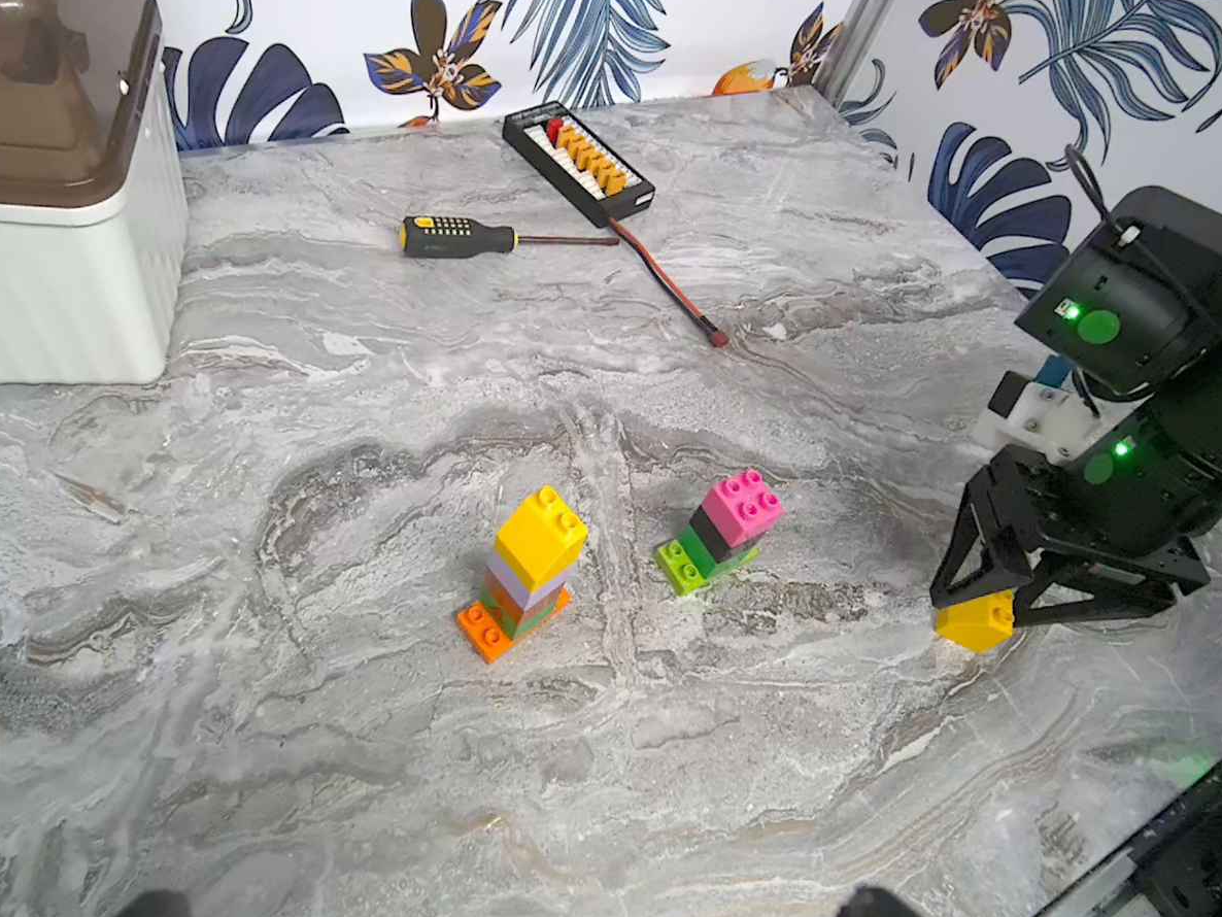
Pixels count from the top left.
Imagine looking back at the camera from the far side of the scene. Would the black-and-yellow screwdriver seen at (x=434, y=235) be on your right or left compared to the green brick seen at (x=674, y=562)?
A) left B) right
B
Would the black-and-yellow screwdriver seen at (x=434, y=235) take up less of the picture if it were relocated to the yellow top brick seen at (x=544, y=536)'s position?
A) no B) yes
A
Moving the center of a region of interest from the black-and-yellow screwdriver seen at (x=434, y=235) over to the green brick seen at (x=674, y=562), is the horizontal move to the left or right?
A) right B) left
A
